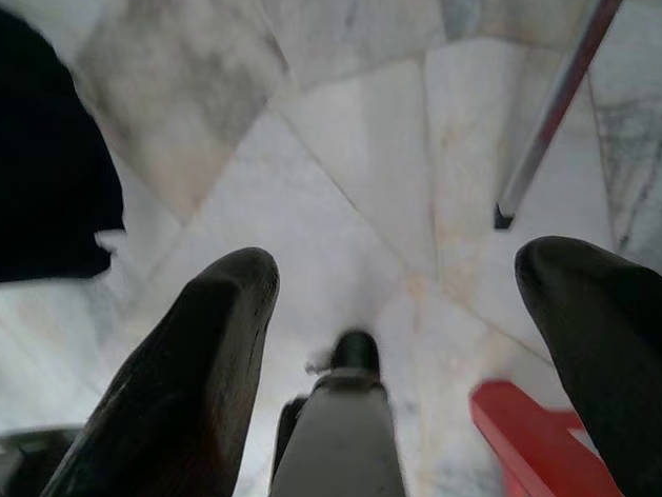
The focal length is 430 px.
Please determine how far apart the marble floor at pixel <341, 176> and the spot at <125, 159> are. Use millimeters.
Approximately 347mm.
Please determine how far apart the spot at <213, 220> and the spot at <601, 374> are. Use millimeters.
Approximately 640mm.
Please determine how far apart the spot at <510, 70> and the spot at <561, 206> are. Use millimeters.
Approximately 215mm.
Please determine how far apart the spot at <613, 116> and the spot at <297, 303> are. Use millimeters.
Approximately 537mm.
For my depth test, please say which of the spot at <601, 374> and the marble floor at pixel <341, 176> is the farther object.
It's the marble floor at pixel <341, 176>.
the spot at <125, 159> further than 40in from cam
No
